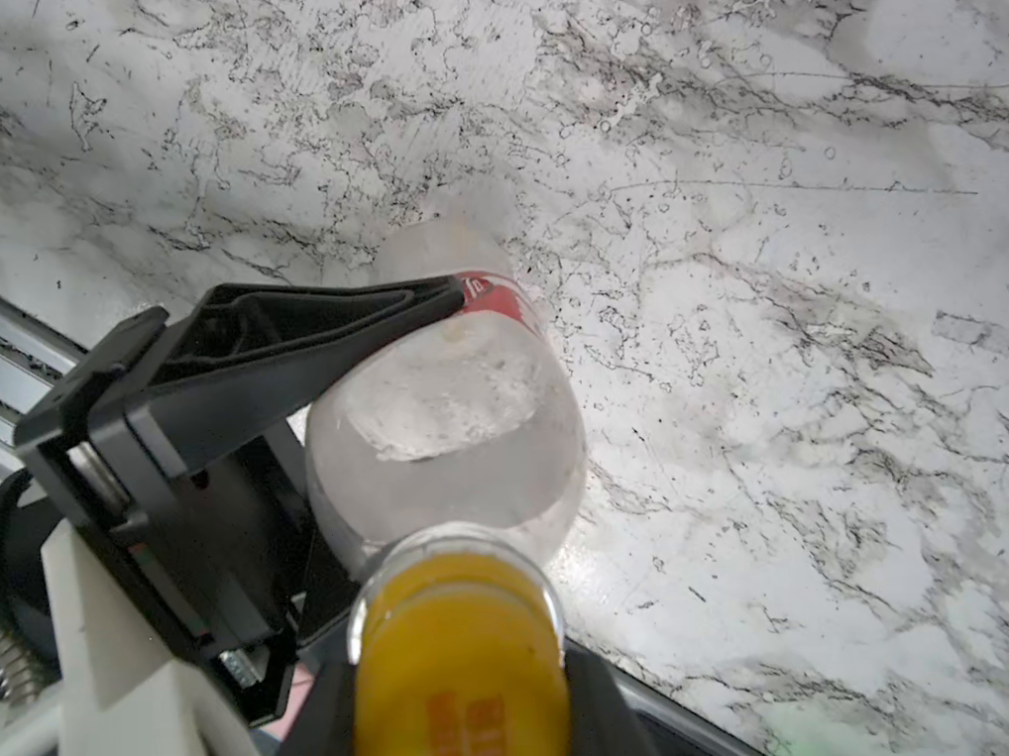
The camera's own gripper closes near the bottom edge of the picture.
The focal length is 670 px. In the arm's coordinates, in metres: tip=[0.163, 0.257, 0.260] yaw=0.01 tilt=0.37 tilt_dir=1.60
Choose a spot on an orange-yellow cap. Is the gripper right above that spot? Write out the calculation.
Orange-yellow cap: pixel (458, 669)
Going straight down, the gripper lands at: (481, 703)
Gap right in the picture ≈ -0.003 m
Gap up in the picture ≈ 0.014 m
Picture right, in the arm's axes = (cos(yaw), sin(yaw)) = (cos(0.01), sin(0.01)) = (1.000, 0.010)
Picture up, in the arm's axes = (-sin(yaw), cos(yaw)) = (-0.010, 1.000)
Move = gap right * picture right + gap up * picture up = -0.003 * (1.000, 0.010) + 0.014 * (-0.010, 1.000) = (-0.003, 0.014) m
New position = tip + move = (0.163, 0.257) + (-0.003, 0.014) = (0.160, 0.271) m
Distance to move = sqrt((-0.003)^2 + 0.014^2) = 0.014 m
Lined up (within 0.02 m)? 0.014 < 0.02, so yes
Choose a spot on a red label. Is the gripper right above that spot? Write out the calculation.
Red label: pixel (478, 293)
Going straight down, the gripper lands at: (481, 703)
Gap right in the picture ≈ -0.001 m
Gap up in the picture ≈ 0.051 m
Picture right, in the arm's axes = (cos(yaw), sin(yaw)) = (cos(0.01), sin(0.01)) = (1.000, 0.010)
Picture up, in the arm's axes = (-sin(yaw), cos(yaw)) = (-0.010, 1.000)
Move = gap right * picture right + gap up * picture up = -0.001 * (1.000, 0.010) + 0.051 * (-0.010, 1.000) = (-0.002, 0.051) m
New position = tip + move = (0.163, 0.257) + (-0.002, 0.051) = (0.161, 0.308) m
Distance to move = sqrt((-0.002)^2 + 0.051^2) = 0.051 m
Lined up (within 0.02 m)? 0.051 >= 0.02, so no
